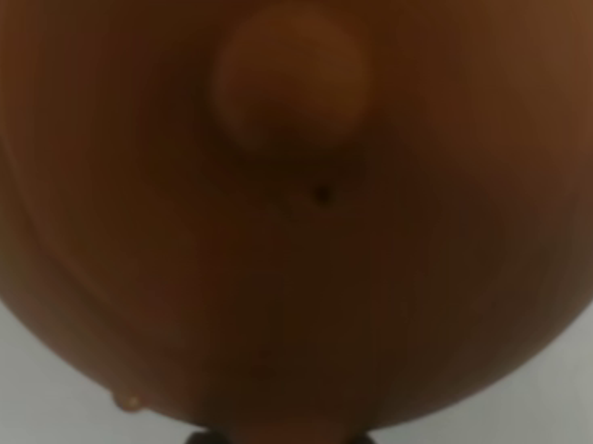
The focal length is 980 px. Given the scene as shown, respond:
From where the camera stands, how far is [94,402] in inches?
9.80

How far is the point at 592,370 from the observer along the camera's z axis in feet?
0.732

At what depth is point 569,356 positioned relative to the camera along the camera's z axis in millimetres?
222

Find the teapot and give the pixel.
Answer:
[291, 118]

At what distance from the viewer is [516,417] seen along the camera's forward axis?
0.230m

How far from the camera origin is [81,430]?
0.254 m
